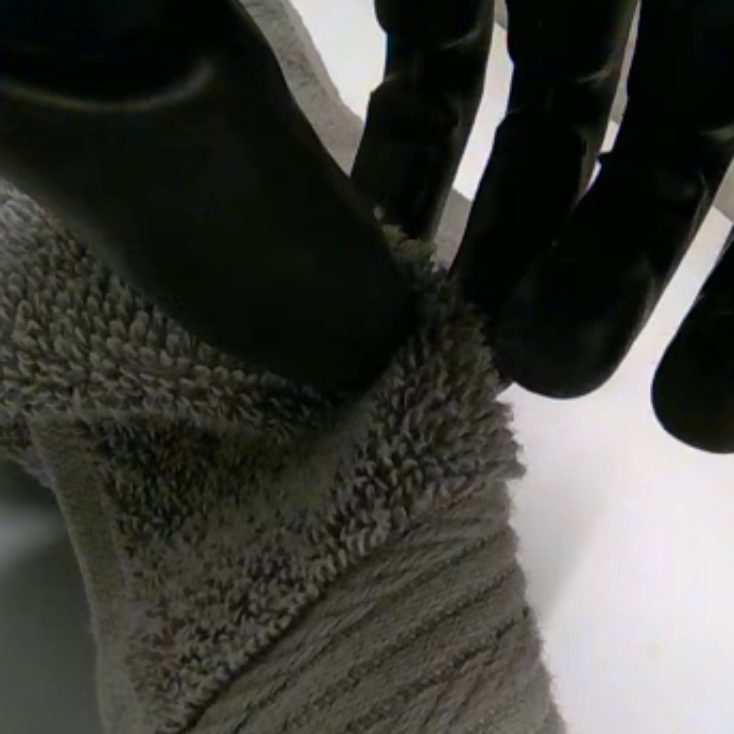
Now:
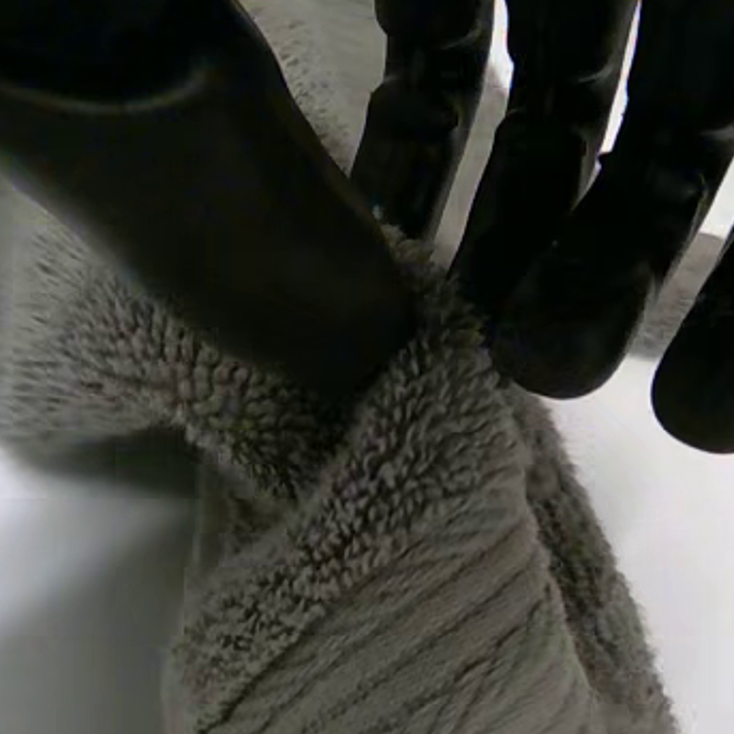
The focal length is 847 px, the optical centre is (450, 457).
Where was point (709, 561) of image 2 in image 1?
[573, 584]
